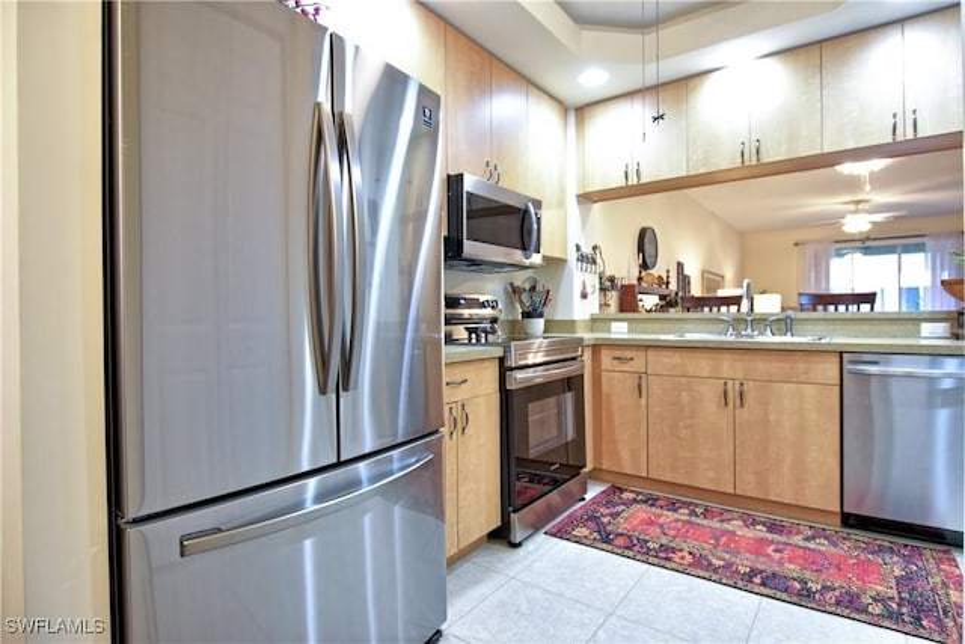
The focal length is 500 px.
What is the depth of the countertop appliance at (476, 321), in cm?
272.7
